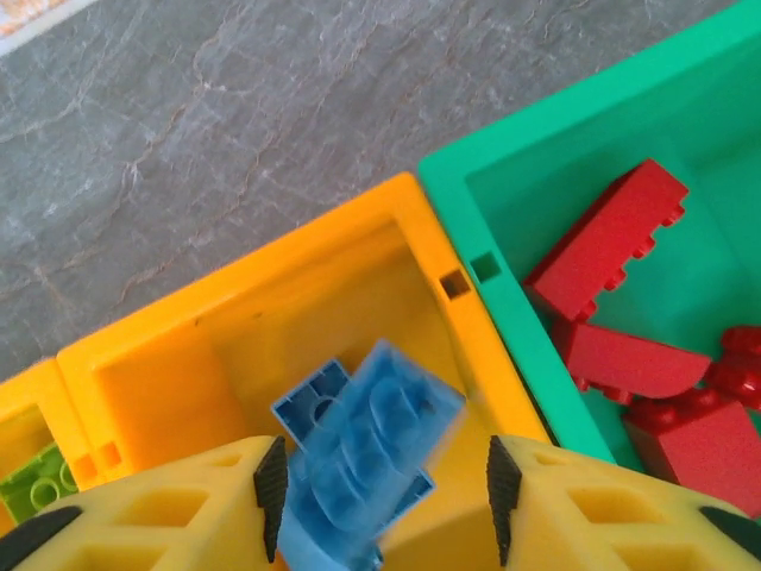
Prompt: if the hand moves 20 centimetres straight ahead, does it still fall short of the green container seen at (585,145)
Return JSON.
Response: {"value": false}

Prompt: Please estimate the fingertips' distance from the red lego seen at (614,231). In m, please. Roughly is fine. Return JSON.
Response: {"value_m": 0.12}

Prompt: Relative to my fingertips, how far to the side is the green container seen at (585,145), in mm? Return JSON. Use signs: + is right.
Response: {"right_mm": 68}

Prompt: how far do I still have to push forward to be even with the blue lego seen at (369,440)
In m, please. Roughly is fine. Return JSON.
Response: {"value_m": 0.04}

